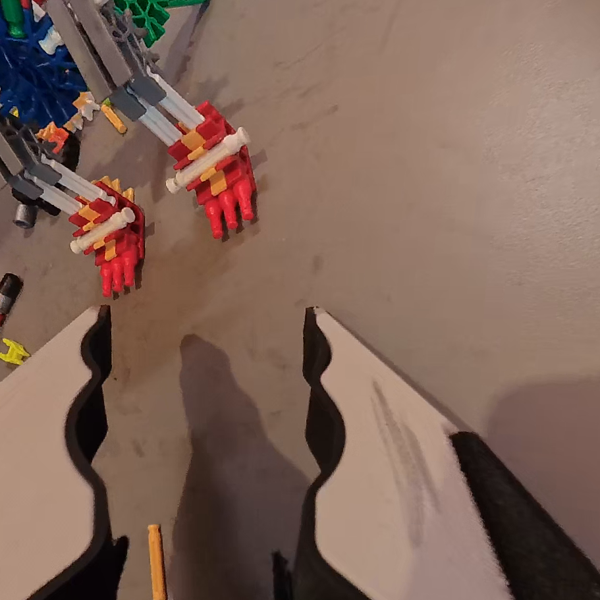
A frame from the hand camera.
The distance from the camera to point (435, 425) is 97mm.
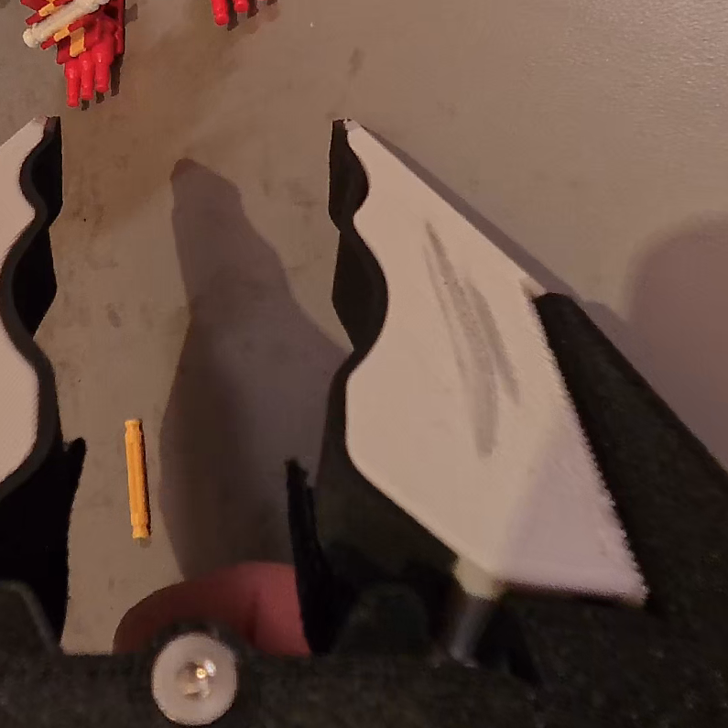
The distance from the camera to point (255, 269) is 163mm.
